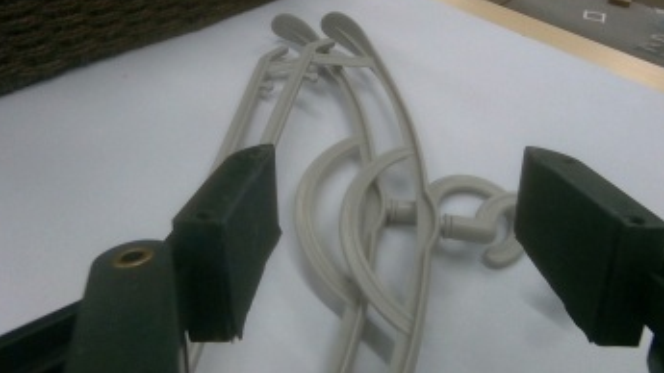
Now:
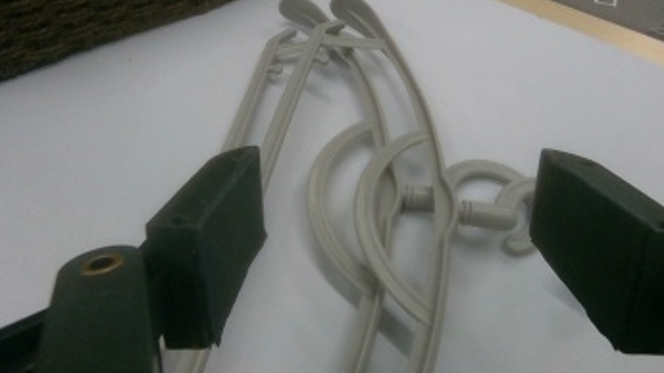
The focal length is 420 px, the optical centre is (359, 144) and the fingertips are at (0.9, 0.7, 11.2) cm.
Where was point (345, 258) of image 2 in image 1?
[330, 270]
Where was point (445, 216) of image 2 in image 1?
[427, 228]
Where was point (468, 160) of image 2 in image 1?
[451, 175]
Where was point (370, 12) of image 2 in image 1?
[359, 31]
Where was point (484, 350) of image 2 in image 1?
[462, 359]
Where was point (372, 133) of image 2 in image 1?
[359, 149]
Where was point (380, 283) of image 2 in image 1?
[363, 294]
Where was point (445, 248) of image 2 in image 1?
[426, 259]
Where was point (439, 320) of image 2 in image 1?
[419, 329]
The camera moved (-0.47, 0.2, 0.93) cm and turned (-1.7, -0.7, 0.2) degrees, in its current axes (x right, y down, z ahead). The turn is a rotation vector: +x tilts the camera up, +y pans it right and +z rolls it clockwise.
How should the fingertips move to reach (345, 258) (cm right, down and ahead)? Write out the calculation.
Same point in image 1: (330, 270)
Lens distortion: small
With the camera's turn undone = (330, 270) rotated by (1.7, 0.7, -0.2) degrees = (336, 257)
Parallax in x = 336 - 345 = -9 px, too small to triangulate
Depth ≈ 20.2 cm
Right of the camera = (x - centre x) × depth / focal length = (345 - 359) × 20.2 / 420 = -0.7 cm
Down from the camera = (y - centre y) × depth / focal length = (258 - 144) × 20.2 / 420 = 5.5 cm
From the fingertips = (right, down, depth) - fingertips = (-0.7, 5.5, 20.2) - (0.9, 0.7, 11.2) = (-1.6, 4.8, 9.0) cm
If I closed now, would that point be between the fingertips? no
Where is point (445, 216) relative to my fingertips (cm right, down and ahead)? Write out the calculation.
Same point in image 1: (427, 228)
Lens distortion: small
With the camera's turn undone = (427, 228) rotated by (1.7, 0.7, -0.2) degrees = (432, 215)
Parallax in x = 432 - 445 = -13 px
Pixels from centre = 432 - 359 = 73 px
Depth = (focal length × move right - pixels from centre × move ahead) / parallax = (420 × (-0.47) - 73 × 0.93) / (-13) = (-197.4 - 67.89) / (-13) = -265.29 / (-13) = 20.4 cm
Right of the camera = (x - centre x) × depth / focal length = (445 - 359) × 20.4 / 420 = 4.2 cm
Down from the camera = (y - centre y) × depth / focal length = (216 - 144) × 20.4 / 420 = 3.5 cm
From the fingertips = (right, down, depth) - fingertips = (4.2, 3.5, 20.4) - (0.9, 0.7, 11.2) = (3.3, 2.8, 9.2) cm
If I closed now, would that point be between the fingertips? no
